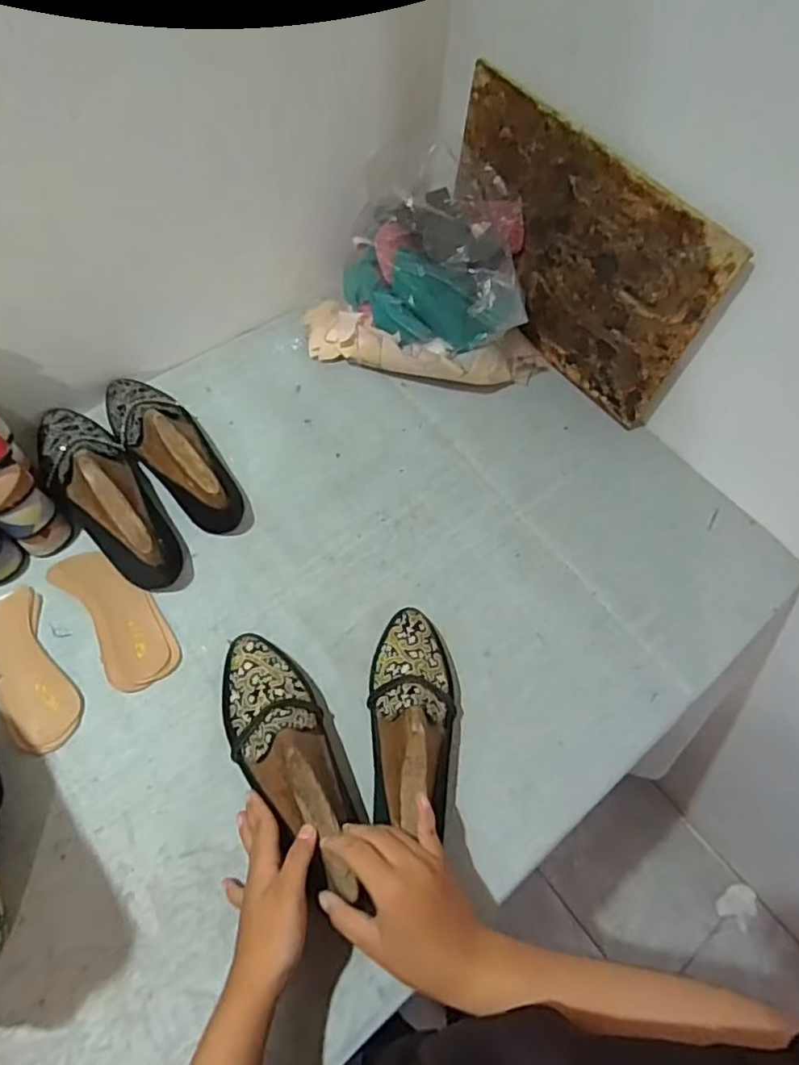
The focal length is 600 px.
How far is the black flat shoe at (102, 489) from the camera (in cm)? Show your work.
Edge pixels: (40, 419), (181, 576)
Real size across the line of sight ~ 22.3 cm
Apparent size = sqrt((181 - 40)**2 + (576 - 419)**2) = 211 px
Distance = focal length * real size / apparent size = 600 * 22.3 / 211 = 63.4 cm
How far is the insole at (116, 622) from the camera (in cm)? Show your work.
Edge pixels: (80, 553), (157, 681)
Real size across the line of sight ~ 15.2 cm
Apparent size = sqrt((157 - 80)**2 + (681 - 553)**2) = 149 px
Distance = focal length * real size / apparent size = 600 * 15.2 / 149 = 61.2 cm
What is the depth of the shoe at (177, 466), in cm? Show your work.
Edge pixels: (112, 381), (245, 526)
Real size across the line of sight ~ 22.0 cm
Apparent size = sqrt((245 - 112)**2 + (526 - 381)**2) = 197 px
Distance = focal length * real size / apparent size = 600 * 22.0 / 197 = 67.0 cm
